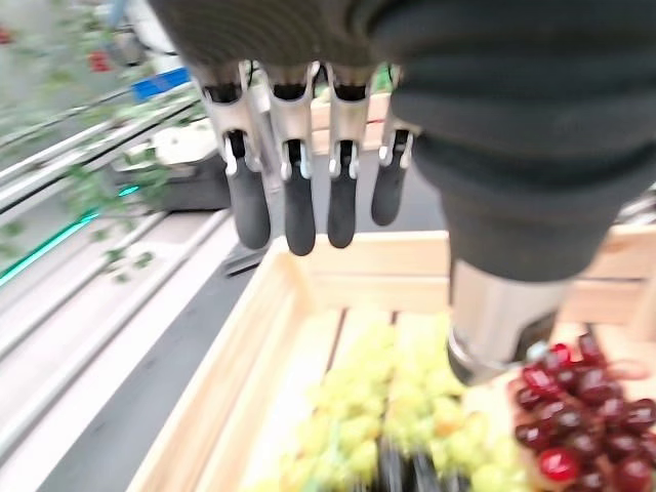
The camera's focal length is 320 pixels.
Find the distance between the spot at (x=554, y=465) and the camera. Tell me briefly. About 212mm from the camera.
From the camera, how far is the spot at (x=392, y=180)? Tell me briefly. Around 151mm.
is the camera less than 100mm away from the spot at (x=551, y=388) No.
Could you estimate how far the spot at (x=455, y=319) is from the camera? Tell me briefly. 99mm or so.
how far is the spot at (x=454, y=290) from the spot at (x=554, y=465) in real life
Tell me briefly. Around 207mm.
